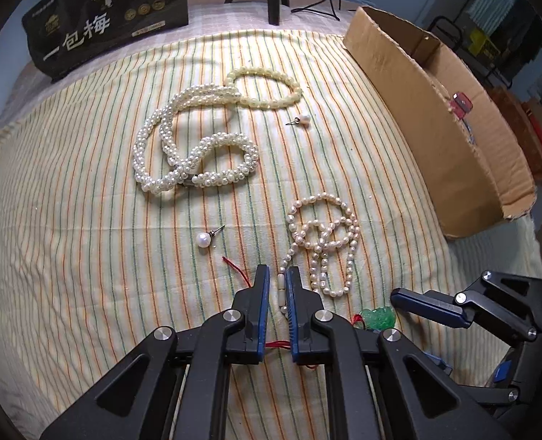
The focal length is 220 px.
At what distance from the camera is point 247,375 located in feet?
0.336

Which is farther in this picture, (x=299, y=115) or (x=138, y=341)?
(x=299, y=115)

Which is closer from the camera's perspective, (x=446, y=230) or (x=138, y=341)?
(x=138, y=341)

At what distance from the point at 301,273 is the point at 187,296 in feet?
0.214

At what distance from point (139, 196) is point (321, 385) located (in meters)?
0.162

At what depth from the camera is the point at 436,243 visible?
138 millimetres

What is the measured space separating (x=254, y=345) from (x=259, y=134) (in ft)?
0.417

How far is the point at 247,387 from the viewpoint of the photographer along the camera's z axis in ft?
0.328

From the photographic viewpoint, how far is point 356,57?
0.608 ft

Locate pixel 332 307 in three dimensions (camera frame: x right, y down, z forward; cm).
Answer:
(3.5, 5.1, 11.9)

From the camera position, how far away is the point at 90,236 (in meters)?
0.111

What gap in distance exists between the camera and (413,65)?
11.2 centimetres

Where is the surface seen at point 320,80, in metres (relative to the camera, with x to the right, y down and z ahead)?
(0.045, -0.128, 0.172)

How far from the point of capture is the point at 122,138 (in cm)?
13.3

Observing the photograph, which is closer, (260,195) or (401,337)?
(401,337)

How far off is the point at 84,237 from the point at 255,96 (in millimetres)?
165

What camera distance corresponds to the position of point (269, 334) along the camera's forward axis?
0.362 feet
